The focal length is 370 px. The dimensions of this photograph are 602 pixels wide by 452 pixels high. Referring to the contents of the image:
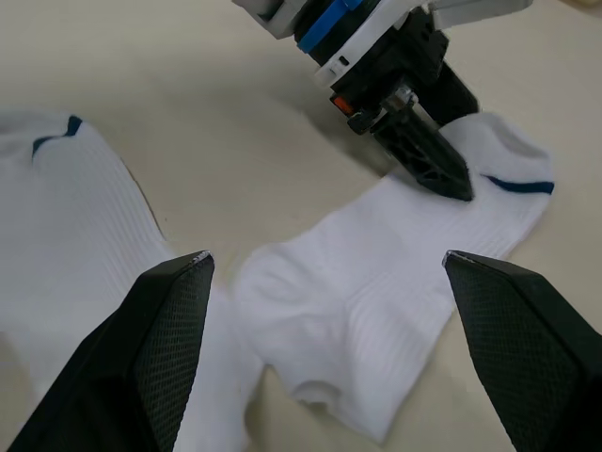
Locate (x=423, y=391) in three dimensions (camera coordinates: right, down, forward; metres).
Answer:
(0.053, 0.072, 0.158)

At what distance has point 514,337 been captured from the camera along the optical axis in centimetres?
7.2

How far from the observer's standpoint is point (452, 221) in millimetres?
215

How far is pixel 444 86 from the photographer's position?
23.5cm

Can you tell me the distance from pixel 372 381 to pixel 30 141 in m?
0.23

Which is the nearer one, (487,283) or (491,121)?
(487,283)

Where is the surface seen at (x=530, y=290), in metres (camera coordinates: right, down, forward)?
(0.044, 0.013, 0.070)

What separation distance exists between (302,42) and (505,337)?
176 mm

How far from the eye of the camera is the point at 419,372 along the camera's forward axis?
6.43 inches

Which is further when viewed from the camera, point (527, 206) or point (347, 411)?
point (527, 206)

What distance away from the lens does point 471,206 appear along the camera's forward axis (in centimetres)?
22.3

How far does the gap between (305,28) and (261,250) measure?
0.12 metres

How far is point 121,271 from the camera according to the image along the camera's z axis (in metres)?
0.17

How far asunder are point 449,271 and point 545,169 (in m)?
0.19

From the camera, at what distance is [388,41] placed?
187mm

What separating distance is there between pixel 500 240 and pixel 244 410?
0.17m

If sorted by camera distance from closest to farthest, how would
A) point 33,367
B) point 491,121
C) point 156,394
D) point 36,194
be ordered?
point 156,394
point 33,367
point 36,194
point 491,121

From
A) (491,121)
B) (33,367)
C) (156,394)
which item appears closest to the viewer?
(156,394)

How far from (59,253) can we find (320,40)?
169 millimetres

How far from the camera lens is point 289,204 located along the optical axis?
20.8cm

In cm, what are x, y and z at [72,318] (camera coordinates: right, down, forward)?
(-10.2, 4.2, 16.3)

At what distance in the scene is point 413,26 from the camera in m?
0.19
